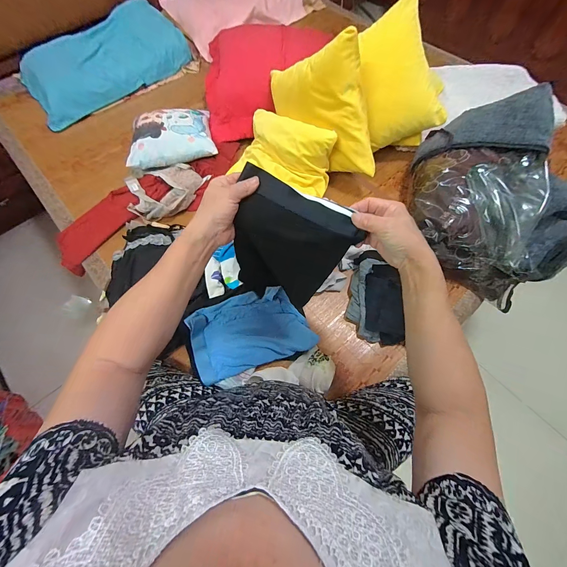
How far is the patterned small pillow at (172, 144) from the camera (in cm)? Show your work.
Edge pixels: (125, 164), (216, 146)
Actual size ≈ 33.4 cm
Size in the image = √((216 - 125)² + (164 - 146)²) = 93 px
Focal length ≈ 260 px
Distance from the camera = focal length × actual size / size in the image = 260 × 33.4 / 93 = 93.4 cm
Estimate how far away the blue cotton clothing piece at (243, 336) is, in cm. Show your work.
Edge pixels: (189, 355), (304, 316)
Actual size ≈ 31.6 cm
Size in the image = √((304 - 189)² + (355 - 316)²) = 121 px
Distance from the camera = focal length × actual size / size in the image = 260 × 31.6 / 121 = 67.9 cm
